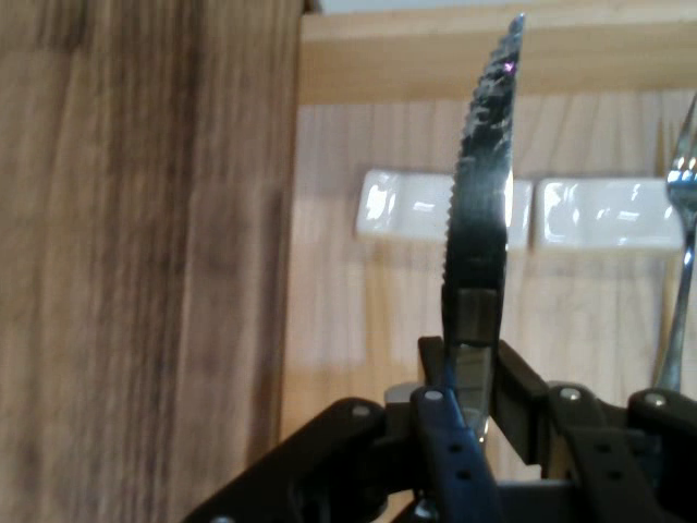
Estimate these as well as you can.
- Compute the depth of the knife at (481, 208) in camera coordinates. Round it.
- 6 inches
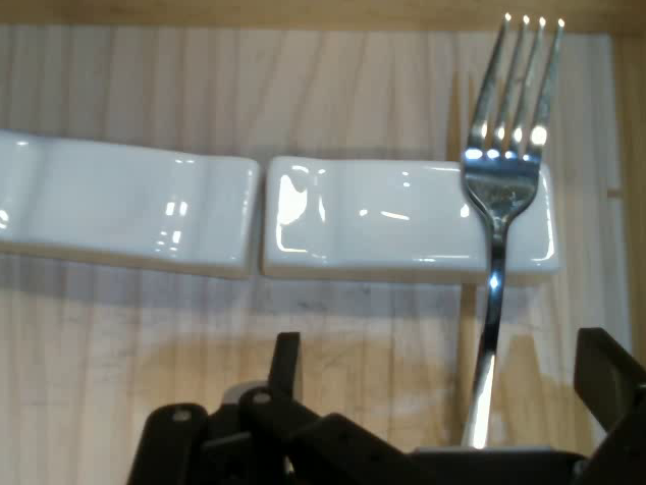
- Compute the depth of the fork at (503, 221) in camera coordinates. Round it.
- 9 inches
